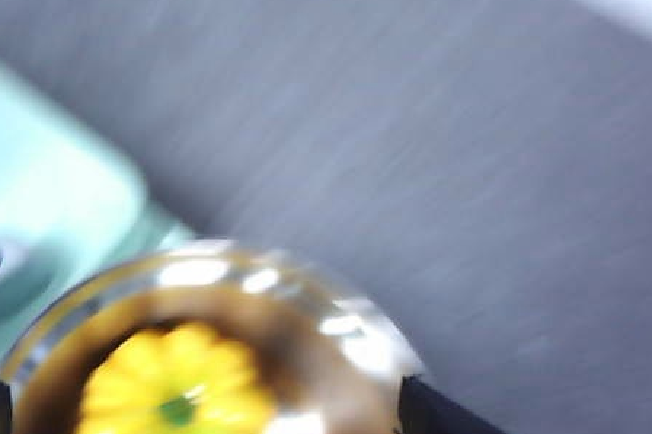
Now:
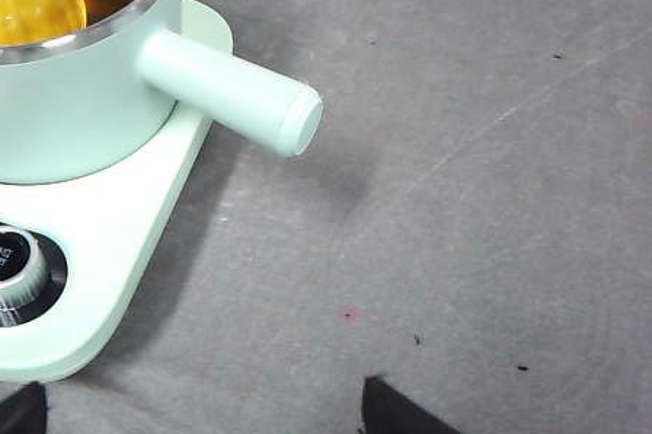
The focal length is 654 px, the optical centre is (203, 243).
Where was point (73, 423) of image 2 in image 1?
out of view
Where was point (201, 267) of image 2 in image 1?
out of view
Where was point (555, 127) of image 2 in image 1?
out of view
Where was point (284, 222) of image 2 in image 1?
out of view
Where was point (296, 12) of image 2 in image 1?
[529, 370]
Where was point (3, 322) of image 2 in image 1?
out of view
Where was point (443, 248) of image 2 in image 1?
out of view
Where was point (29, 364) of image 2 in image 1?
out of view
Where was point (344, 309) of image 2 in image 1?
out of view
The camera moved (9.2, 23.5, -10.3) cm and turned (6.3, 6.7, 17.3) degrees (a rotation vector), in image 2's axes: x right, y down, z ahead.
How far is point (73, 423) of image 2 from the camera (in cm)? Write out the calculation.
Same point in image 1: out of view, so can't triangulate
Depth by eye ≈ 32.5 cm
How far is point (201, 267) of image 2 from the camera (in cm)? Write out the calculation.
Same point in image 1: out of view, so can't triangulate
Depth by eye ≈ 37.3 cm
